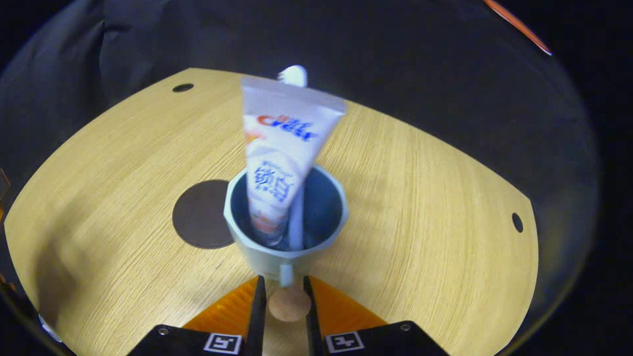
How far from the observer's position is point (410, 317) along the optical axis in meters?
0.16

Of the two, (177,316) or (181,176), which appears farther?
(181,176)

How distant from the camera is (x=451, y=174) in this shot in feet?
1.06

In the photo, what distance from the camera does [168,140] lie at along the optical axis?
26.3 cm

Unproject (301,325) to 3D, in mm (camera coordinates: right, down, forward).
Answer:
(-6, 145, 142)

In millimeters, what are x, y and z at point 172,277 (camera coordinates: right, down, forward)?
(-131, 107, 144)

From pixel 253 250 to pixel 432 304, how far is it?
21.4 cm

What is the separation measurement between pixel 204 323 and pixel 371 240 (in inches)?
7.31

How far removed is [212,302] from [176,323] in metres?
0.05

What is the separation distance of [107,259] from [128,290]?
0.05 m

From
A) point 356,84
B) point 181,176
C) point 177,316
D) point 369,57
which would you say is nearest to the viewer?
point 177,316

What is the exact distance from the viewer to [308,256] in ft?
0.37

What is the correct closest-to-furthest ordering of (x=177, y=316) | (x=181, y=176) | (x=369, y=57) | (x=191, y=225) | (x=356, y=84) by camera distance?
(x=177, y=316), (x=191, y=225), (x=181, y=176), (x=369, y=57), (x=356, y=84)

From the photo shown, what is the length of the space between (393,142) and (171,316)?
1.324 feet

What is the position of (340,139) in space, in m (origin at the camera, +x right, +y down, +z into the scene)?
(0.038, -0.067, 0.324)

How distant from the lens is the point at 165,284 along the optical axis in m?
0.14

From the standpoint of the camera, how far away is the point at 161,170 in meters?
0.22

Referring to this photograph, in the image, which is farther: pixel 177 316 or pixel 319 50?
pixel 319 50

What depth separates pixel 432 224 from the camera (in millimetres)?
244

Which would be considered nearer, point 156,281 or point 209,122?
point 156,281

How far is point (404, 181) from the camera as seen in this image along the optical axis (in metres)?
0.29

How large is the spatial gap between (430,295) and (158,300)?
282 mm

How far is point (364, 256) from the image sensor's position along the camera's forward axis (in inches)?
7.92
